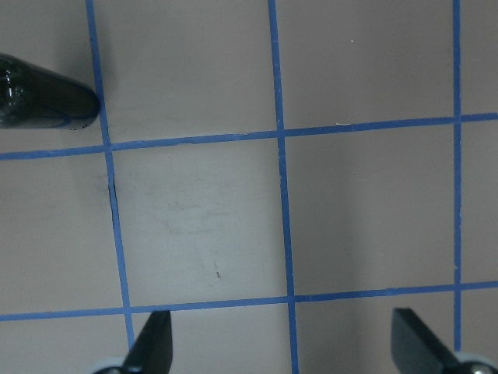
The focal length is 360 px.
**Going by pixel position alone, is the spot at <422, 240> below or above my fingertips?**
In the picture, the spot at <422, 240> is above the fingertips.

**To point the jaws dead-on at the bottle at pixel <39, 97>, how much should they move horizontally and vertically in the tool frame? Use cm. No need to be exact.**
Move the gripper 22cm to the left and 13cm up.

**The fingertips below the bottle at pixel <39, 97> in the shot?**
Yes.

